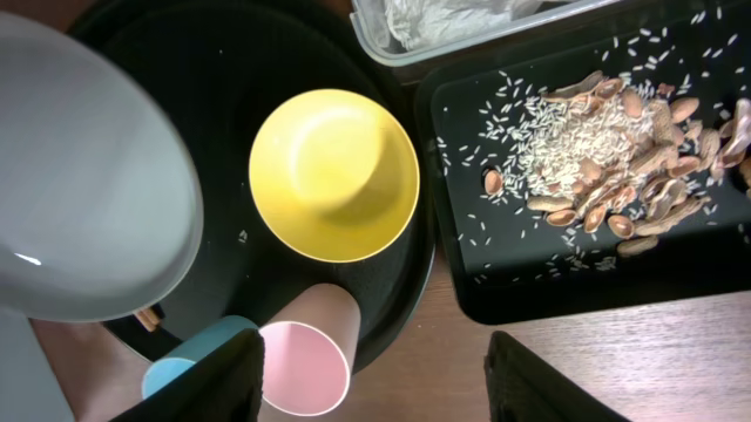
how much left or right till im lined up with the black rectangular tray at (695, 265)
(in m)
right by 0.235

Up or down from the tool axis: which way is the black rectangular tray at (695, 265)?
down

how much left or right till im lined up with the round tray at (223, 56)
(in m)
left by 0.120

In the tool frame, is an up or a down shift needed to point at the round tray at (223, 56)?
up

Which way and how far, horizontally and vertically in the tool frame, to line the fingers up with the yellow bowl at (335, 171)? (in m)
left by 0.031 and down by 0.027

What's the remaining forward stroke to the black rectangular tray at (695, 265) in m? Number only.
0.164

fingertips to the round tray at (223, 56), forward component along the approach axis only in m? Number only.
0.251

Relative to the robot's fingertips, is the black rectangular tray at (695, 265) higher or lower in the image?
higher

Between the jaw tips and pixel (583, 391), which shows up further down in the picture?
pixel (583, 391)

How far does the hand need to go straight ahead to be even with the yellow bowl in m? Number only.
0.217

